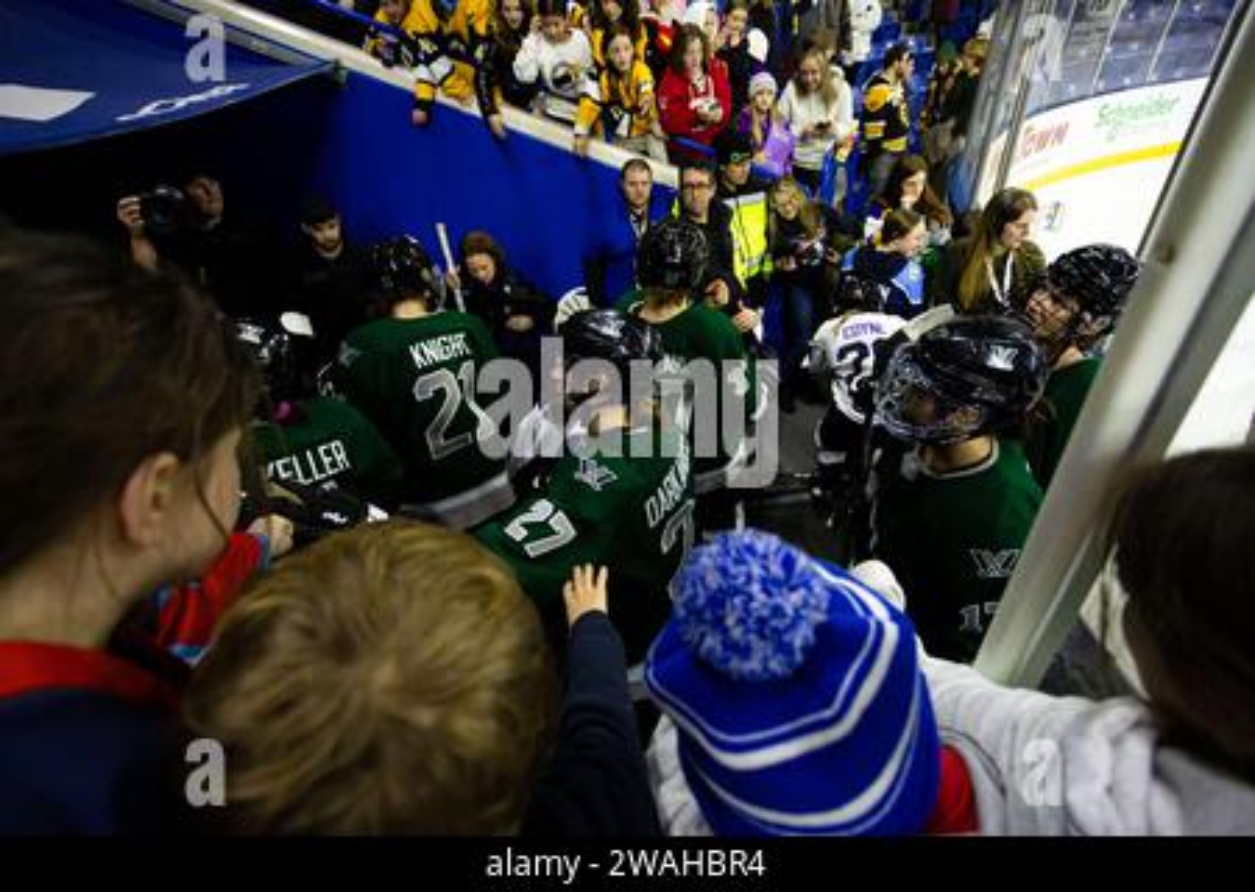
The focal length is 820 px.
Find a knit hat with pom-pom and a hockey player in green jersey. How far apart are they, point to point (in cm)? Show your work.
Knit hat with pom-pom: at (793, 695), depth ≈ 64.2 cm
Hockey player in green jersey: at (606, 483), depth ≈ 136.8 cm
Offset in the image plane ≈ 21.2 cm
Depth offset = 136.8 - 64.2 = 72.6 cm
Total distance = √(offset in the image plane² + depth offset²) = √(21.2² + 72.6²) = 75.6 cm
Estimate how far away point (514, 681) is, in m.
0.657
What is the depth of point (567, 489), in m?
1.374
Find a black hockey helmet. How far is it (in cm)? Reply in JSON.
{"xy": [960, 380], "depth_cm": 131.3}
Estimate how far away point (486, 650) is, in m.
0.652
